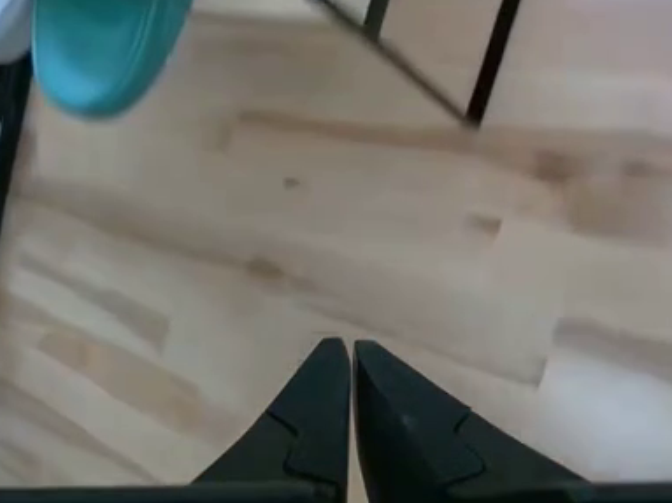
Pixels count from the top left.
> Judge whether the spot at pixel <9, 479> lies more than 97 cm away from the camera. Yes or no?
no
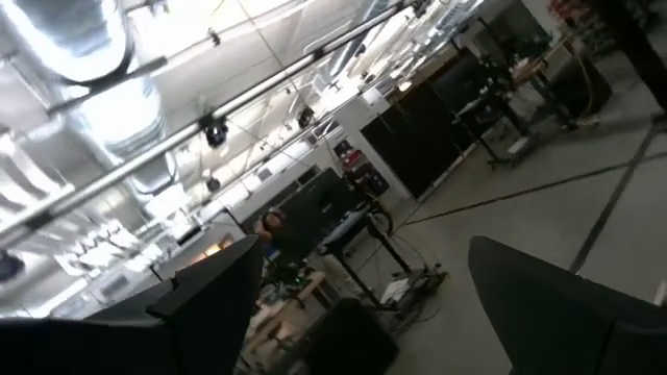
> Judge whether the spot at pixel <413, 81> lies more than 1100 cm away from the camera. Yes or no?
no
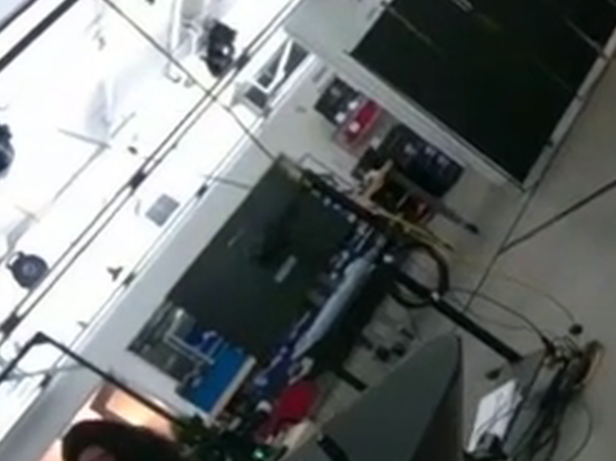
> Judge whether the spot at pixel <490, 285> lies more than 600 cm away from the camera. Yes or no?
no
